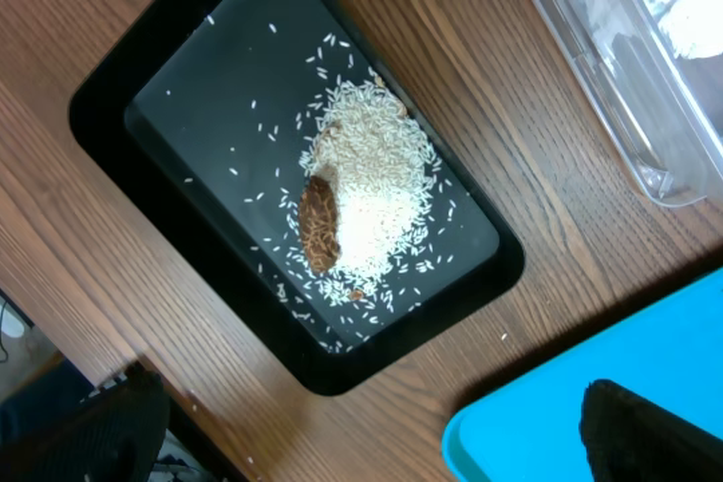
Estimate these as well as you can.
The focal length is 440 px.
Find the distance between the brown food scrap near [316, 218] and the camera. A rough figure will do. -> 0.29 meters
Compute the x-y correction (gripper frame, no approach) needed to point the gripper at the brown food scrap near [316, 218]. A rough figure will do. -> left 0.04 meters and down 0.04 meters
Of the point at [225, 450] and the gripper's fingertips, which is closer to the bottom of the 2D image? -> the point at [225, 450]
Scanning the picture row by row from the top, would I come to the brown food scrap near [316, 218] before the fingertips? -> yes
